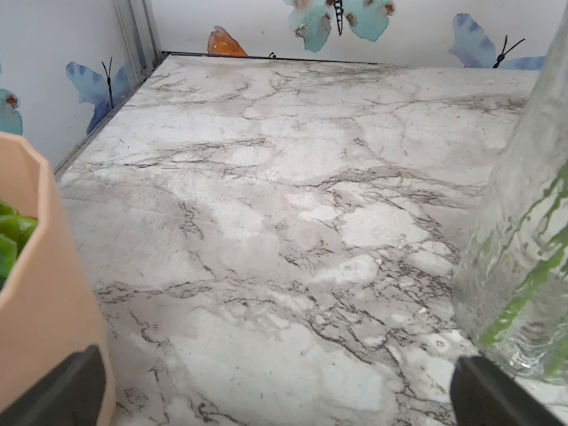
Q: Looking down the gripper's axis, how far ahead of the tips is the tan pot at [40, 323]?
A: Something like 15 millimeters.
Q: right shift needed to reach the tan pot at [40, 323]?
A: No
